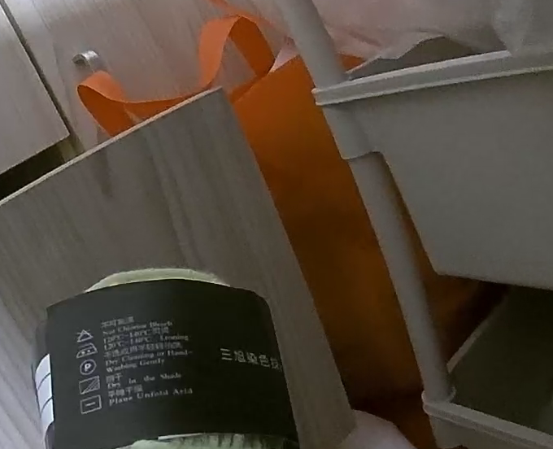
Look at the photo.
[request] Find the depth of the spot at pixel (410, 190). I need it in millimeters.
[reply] 327 millimeters.
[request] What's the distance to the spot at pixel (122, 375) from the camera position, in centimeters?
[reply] It's 10.4 centimeters away.
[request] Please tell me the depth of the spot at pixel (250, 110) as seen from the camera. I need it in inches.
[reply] Close to 15.6 inches.
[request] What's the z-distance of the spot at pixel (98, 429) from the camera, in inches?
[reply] About 3.9 inches.
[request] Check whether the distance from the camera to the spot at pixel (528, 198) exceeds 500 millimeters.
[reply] No
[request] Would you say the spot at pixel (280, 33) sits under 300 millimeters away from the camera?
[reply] No
